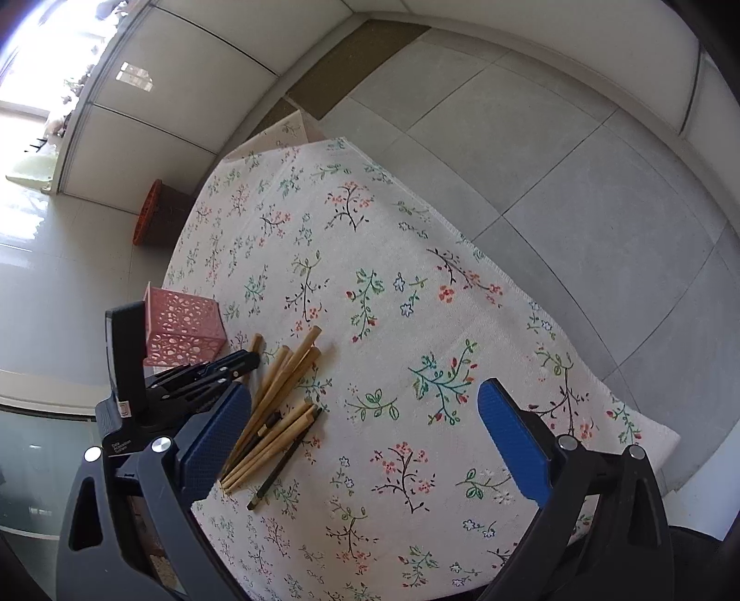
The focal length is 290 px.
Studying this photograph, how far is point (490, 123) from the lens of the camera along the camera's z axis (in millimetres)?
430

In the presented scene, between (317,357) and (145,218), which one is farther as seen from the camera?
(145,218)

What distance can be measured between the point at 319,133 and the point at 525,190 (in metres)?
0.39

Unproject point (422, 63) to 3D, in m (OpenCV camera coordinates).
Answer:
(0.150, -0.642, 0.540)

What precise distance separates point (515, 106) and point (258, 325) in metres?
0.59

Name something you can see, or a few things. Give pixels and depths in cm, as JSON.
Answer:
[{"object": "dark chopstick", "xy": [281, 463], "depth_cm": 23.5}, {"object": "grey tiled floor", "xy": [555, 186], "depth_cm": 35.7}, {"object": "table", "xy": [416, 324], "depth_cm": 18.5}, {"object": "pink holder", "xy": [182, 328], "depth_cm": 27.5}]

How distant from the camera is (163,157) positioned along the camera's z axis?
0.81m

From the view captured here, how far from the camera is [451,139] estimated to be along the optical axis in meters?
0.47

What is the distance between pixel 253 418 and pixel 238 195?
0.30 m

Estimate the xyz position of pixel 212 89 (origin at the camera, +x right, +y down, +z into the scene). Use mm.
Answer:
(-556, -789, 703)

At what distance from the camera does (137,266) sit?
2.631 ft

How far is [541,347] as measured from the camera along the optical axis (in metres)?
0.15

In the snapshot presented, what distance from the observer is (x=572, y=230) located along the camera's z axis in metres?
0.34

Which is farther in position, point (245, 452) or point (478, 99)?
point (478, 99)

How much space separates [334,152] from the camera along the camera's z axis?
0.932ft

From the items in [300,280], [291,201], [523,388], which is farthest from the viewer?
[291,201]

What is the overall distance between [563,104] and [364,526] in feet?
2.30

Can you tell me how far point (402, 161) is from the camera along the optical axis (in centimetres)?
53.3
